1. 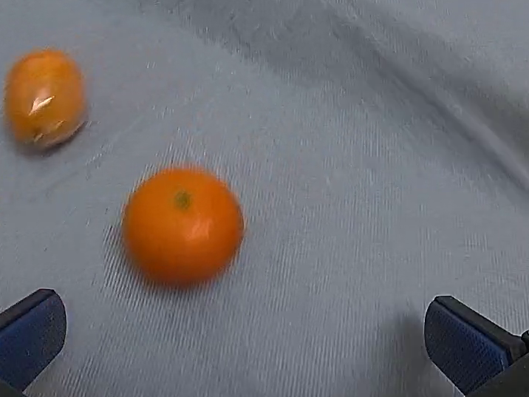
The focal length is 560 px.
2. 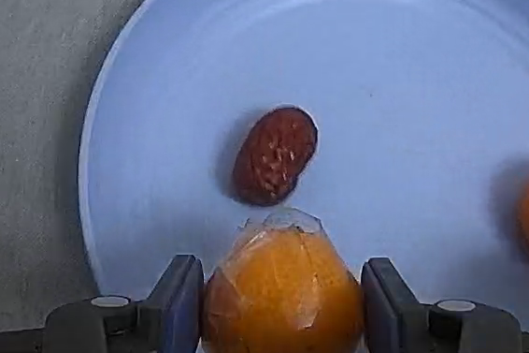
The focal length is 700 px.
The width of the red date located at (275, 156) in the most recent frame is 0.021 m.
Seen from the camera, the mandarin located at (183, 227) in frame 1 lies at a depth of 0.155 m.
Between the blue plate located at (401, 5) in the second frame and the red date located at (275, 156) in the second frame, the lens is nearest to the red date.
